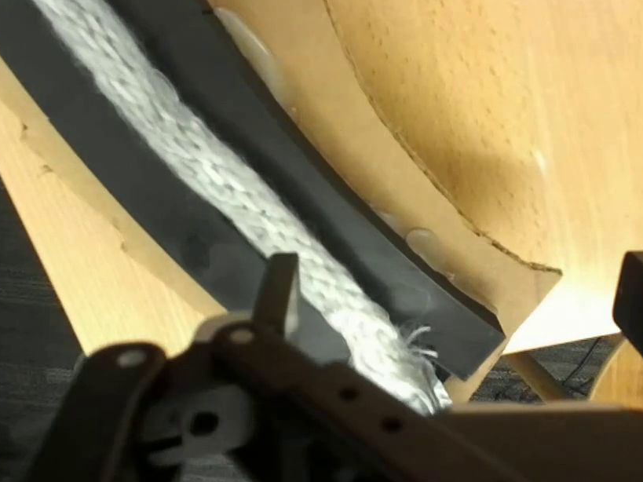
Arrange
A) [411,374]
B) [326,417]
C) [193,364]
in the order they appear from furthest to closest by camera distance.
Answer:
[411,374] → [193,364] → [326,417]

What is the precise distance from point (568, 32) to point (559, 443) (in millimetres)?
221

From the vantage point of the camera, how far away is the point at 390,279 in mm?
223

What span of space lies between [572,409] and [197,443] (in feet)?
0.231

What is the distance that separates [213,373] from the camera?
0.369 feet

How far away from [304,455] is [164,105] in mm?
157

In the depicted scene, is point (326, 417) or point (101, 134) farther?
point (101, 134)

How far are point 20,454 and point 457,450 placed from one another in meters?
1.614

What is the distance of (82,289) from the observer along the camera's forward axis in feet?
1.071

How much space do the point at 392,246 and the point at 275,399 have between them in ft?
0.435

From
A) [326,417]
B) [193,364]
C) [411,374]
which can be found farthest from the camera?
[411,374]

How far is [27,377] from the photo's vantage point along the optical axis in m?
1.360

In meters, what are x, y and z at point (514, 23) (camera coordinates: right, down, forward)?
(0.086, -0.097, 0.253)

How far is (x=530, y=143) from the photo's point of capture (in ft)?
0.878

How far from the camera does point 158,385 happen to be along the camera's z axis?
10.2 centimetres

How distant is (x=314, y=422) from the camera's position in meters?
0.087

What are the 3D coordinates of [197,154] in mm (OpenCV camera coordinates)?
(-46, -32, 220)

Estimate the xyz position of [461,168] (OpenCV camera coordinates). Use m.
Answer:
(0.068, -0.035, 0.276)

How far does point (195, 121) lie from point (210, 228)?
4.1 cm

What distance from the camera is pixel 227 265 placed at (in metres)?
0.229

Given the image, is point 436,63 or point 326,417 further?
point 436,63

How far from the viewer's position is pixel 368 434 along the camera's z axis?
0.080 meters
